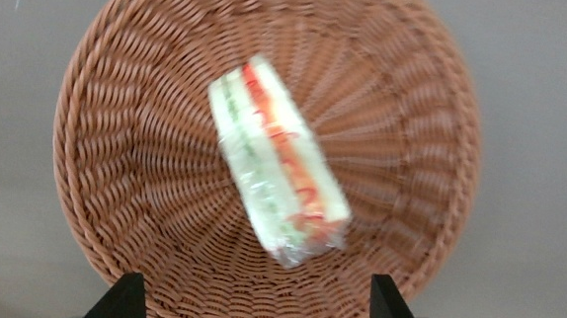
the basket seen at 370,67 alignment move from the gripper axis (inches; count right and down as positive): [3, -4]
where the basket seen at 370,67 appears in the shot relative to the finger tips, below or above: above
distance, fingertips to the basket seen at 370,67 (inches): 8
